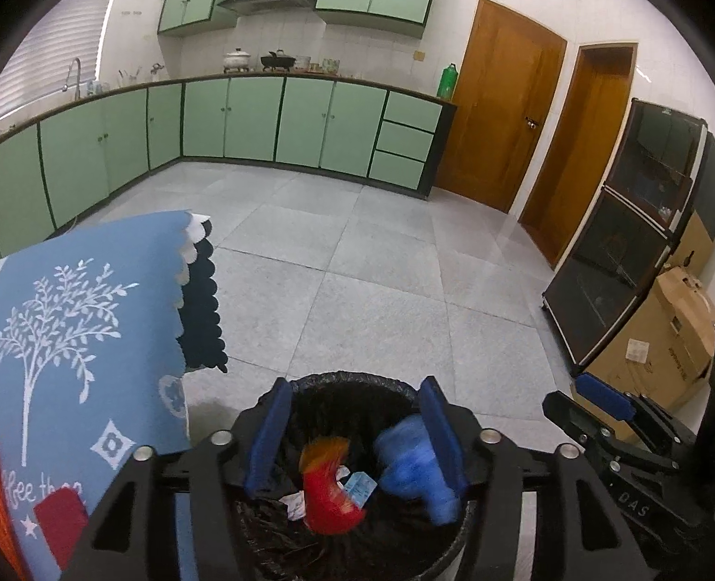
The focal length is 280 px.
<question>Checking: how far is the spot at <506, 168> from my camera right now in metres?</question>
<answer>2.15 meters</answer>
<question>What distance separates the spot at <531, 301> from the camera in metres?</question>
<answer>1.26 meters</answer>
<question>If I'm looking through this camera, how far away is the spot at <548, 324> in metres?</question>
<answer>1.14 meters</answer>
